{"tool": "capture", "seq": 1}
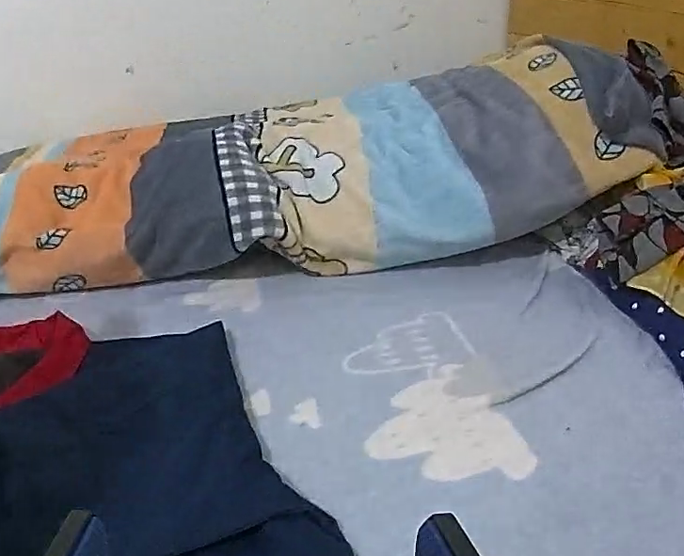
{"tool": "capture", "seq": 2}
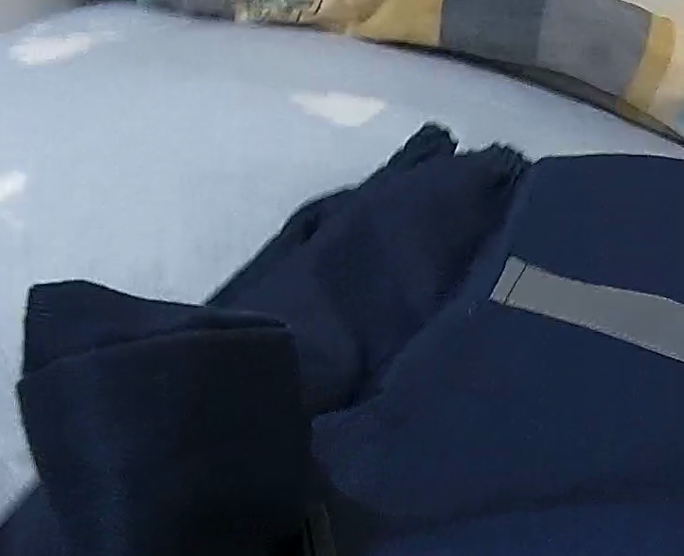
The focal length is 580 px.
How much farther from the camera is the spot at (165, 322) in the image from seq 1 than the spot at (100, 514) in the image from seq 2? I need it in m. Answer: 0.503 metres
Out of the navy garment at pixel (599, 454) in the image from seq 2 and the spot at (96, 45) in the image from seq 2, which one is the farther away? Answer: the spot at (96, 45) in the image from seq 2
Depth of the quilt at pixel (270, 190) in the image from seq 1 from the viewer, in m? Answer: about 0.622 metres
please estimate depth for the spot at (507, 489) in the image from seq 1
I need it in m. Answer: about 0.369 metres
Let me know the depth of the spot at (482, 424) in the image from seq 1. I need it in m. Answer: about 0.427 metres
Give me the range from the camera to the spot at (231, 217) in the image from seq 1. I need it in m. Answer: about 0.597 metres
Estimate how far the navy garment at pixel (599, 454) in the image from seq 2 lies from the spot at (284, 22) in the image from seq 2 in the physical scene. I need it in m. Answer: about 0.647 metres
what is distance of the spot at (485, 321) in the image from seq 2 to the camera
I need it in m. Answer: about 0.189 metres
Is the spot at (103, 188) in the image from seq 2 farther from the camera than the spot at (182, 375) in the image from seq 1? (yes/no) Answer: no
